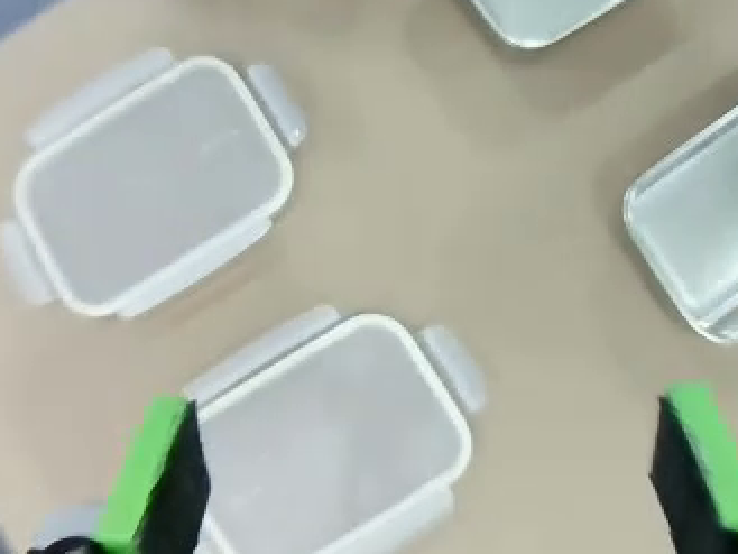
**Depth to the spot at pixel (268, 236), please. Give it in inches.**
22.0

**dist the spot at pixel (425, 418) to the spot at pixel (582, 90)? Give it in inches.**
10.2

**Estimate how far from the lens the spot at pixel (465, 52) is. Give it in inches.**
22.3

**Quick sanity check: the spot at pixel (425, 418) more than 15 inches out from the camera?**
yes

